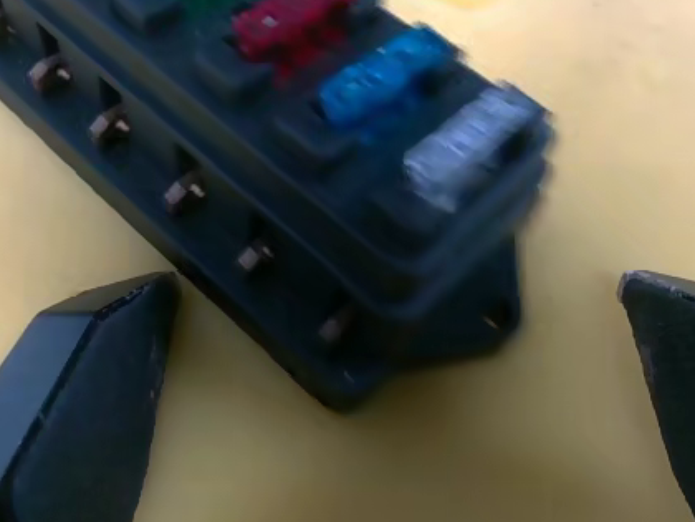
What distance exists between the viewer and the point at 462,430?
0.097 meters

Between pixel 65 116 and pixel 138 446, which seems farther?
pixel 65 116

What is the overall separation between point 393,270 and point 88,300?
0.038 meters

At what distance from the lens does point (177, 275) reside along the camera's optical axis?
10.5cm

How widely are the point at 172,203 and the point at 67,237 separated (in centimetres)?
2.4

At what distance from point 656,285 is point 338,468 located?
0.170 feet

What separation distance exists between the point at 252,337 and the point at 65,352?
0.035 meters

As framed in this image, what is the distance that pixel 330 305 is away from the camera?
0.292 ft

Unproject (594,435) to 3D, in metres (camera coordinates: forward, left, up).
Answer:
(0.097, -0.036, -0.025)

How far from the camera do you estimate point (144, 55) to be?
88 millimetres

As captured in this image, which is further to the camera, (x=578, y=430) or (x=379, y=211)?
(x=578, y=430)

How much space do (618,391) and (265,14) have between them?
0.077 m

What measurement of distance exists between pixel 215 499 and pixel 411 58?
2.55 inches

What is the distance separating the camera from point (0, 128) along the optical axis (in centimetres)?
11.7

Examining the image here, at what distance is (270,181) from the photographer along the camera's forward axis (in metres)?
0.083

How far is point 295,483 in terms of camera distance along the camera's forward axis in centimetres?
9.2

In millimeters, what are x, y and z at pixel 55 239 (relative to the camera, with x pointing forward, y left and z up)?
(107, 48, 4)

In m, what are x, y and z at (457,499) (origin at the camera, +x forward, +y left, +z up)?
(0.092, -0.015, -0.033)

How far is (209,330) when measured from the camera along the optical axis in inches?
4.02

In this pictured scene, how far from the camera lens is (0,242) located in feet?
0.345

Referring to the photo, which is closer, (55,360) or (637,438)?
(55,360)
